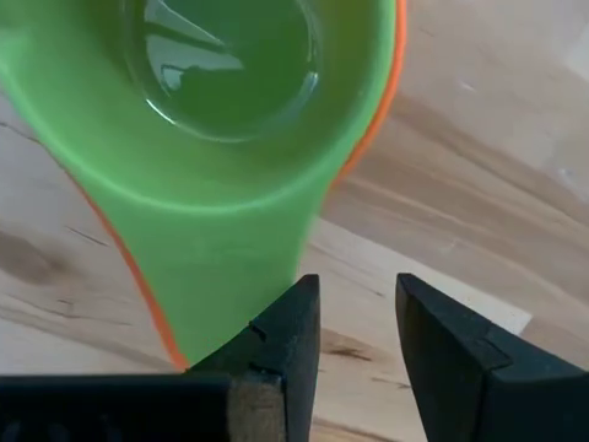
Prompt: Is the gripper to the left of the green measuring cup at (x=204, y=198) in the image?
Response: No

